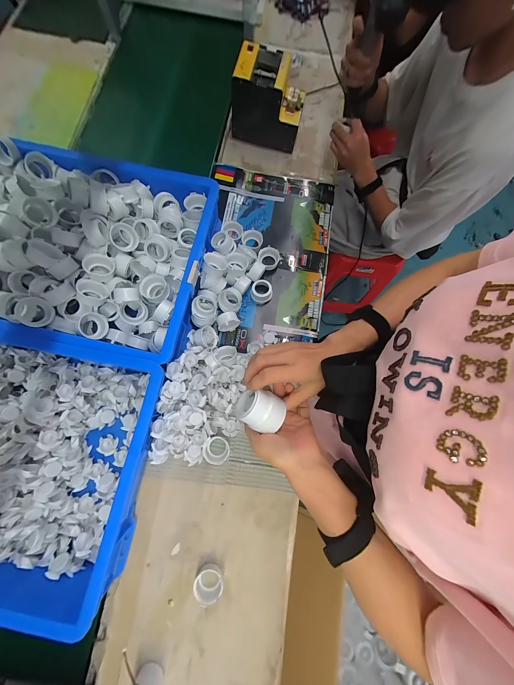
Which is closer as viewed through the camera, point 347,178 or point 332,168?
point 332,168

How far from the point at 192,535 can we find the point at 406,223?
887 millimetres

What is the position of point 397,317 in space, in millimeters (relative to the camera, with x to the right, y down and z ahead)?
(199, -35, 338)

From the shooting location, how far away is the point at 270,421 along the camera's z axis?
310mm

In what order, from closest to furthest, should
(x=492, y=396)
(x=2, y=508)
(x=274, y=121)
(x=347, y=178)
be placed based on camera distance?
1. (x=492, y=396)
2. (x=2, y=508)
3. (x=274, y=121)
4. (x=347, y=178)

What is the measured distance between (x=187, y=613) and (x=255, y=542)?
17.3 cm

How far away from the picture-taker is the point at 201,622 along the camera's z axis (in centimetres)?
45.0

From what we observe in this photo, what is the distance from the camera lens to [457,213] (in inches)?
21.88

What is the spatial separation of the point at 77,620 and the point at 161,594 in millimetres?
148

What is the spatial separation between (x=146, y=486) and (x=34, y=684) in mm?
345

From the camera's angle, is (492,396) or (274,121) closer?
(492,396)

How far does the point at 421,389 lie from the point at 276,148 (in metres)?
0.78

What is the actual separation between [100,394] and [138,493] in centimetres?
22.1

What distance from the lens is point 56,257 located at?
46.5cm

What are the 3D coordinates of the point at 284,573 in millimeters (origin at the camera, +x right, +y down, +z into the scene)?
(55, 458, 473)

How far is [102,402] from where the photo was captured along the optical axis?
0.51 metres

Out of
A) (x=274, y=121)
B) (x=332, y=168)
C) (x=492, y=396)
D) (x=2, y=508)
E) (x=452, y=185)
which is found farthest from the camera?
(x=332, y=168)

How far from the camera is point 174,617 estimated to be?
0.45 metres

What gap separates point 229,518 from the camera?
0.49 meters

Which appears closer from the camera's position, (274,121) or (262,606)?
(262,606)

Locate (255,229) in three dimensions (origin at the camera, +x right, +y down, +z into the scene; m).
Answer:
(-0.005, -0.302, 0.636)

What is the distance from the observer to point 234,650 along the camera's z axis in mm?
445

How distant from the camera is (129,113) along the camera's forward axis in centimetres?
117.5
